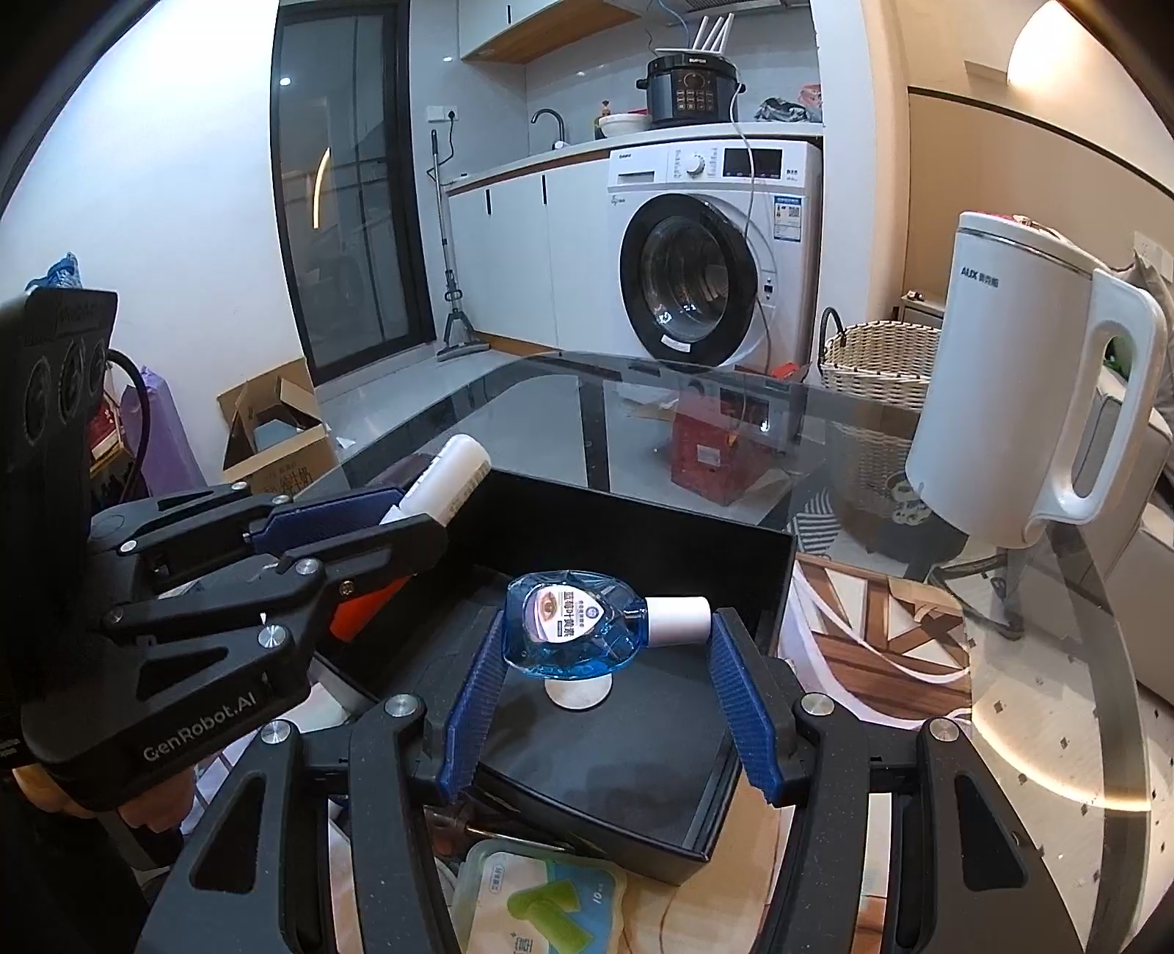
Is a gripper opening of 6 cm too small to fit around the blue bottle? No
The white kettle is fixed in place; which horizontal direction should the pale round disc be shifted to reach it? Right
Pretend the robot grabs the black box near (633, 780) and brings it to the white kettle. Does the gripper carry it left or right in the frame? Right
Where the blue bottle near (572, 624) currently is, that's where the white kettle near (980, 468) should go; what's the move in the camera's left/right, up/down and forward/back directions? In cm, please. Left 27.2 cm, down 5.7 cm, back 12.6 cm
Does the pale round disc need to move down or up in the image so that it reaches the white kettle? Up
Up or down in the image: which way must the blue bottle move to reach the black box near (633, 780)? Down
